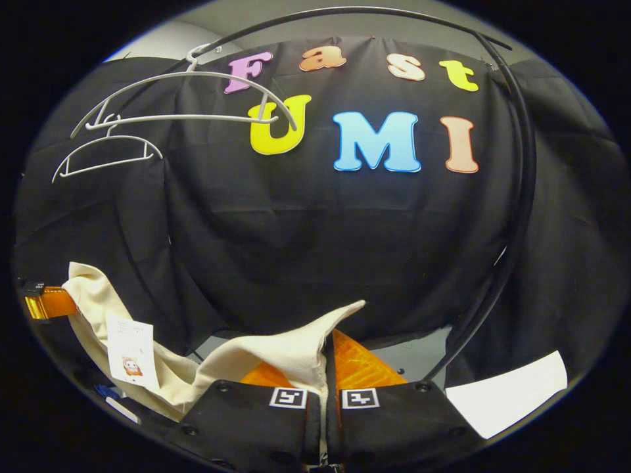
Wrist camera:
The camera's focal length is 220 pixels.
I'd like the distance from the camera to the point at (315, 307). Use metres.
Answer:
around 0.932 m
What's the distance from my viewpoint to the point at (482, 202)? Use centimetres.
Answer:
around 66.5 cm
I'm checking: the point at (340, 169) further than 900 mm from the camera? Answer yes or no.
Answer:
no
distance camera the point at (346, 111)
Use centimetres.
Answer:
around 66.8 cm
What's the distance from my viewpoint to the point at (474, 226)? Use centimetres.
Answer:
around 71.3 cm
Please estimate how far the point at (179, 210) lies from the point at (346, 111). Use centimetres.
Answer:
around 93.4 cm
